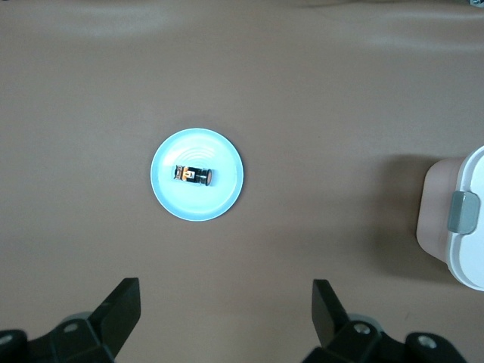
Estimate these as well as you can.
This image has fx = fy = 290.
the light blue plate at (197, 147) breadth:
18.5 cm.
